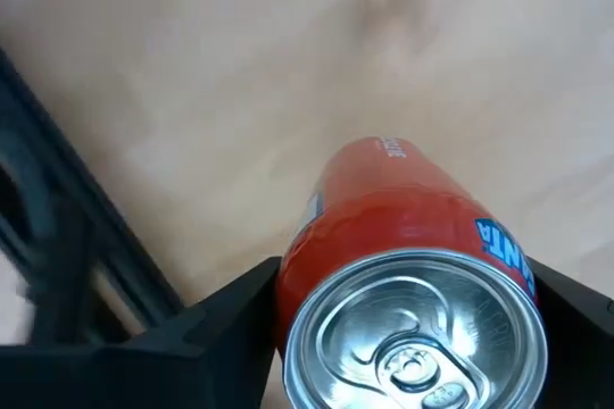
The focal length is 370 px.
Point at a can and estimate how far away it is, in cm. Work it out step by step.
Position in the image: (409, 325)
Edges: (280, 273), (531, 273)
Apparent span = 531 - 280 = 251 px
Actual span ≈ 5.3 cm
Distance from the camera = focal length × actual span / apparent span = 370 × 5.3 / 251 = 7.8 cm
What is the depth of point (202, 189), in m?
0.229
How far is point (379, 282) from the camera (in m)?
0.072
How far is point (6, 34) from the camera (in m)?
0.214
